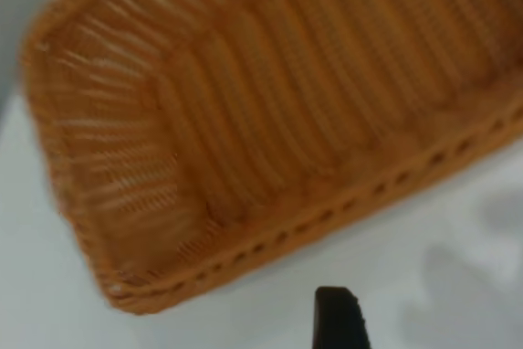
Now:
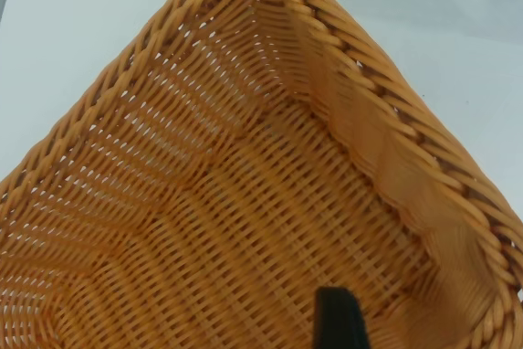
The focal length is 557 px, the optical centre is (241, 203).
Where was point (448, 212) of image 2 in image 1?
out of view
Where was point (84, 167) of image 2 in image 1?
out of view
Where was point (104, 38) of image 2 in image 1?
out of view
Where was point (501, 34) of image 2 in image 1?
out of view
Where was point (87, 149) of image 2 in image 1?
out of view
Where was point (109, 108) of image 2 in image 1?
out of view
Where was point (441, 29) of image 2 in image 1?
out of view
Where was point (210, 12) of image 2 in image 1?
out of view
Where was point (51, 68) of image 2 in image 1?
out of view
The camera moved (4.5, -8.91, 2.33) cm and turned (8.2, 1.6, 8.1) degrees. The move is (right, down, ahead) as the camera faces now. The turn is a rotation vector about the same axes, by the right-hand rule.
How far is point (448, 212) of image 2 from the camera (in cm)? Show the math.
In image 1: out of view, so can't triangulate
Depth by eye ≈ 20.4 cm
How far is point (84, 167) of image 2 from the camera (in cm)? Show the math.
In image 1: out of view, so can't triangulate
Depth by eye ≈ 29.7 cm
